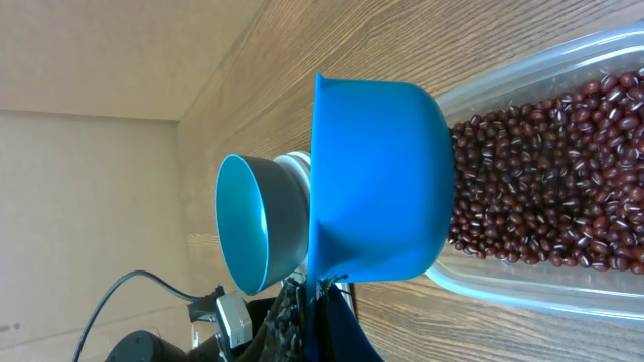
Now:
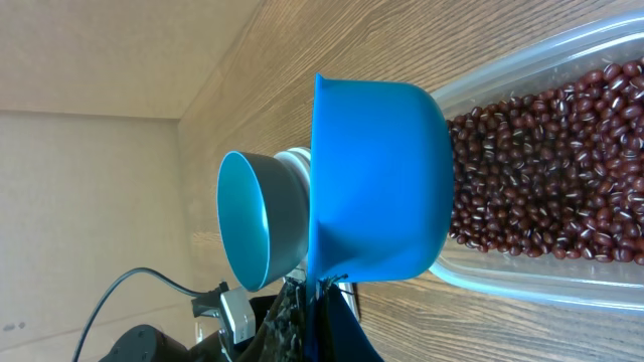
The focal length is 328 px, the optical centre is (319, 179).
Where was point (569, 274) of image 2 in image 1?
[566, 281]
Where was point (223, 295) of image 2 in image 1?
[220, 299]
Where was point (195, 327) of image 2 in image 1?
[192, 332]
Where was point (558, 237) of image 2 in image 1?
[556, 245]
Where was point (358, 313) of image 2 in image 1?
[356, 316]
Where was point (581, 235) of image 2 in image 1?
[577, 243]
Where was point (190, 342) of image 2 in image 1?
[187, 347]
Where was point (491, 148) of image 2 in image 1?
[490, 155]
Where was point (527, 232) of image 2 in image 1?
[525, 239]
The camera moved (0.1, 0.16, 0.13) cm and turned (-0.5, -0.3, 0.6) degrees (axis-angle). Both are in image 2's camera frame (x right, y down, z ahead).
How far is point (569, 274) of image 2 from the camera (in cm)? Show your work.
Same point in image 1: (566, 281)
Lens distortion: small
With the camera's turn undone = (566, 281) rotated by (0.5, 0.3, -0.6) degrees = (569, 276)
Disparity in y = 276 − 274 = 2 px, too small to triangulate
Depth by eye ≈ 18.5 cm
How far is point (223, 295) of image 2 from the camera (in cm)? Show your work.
Same point in image 1: (220, 299)
Lens distortion: small
With the camera's turn undone = (220, 299) rotated by (0.5, 0.3, -0.6) degrees = (223, 297)
Disparity in y = 297 − 295 = 2 px, too small to triangulate
Depth by eye ≈ 33.4 cm
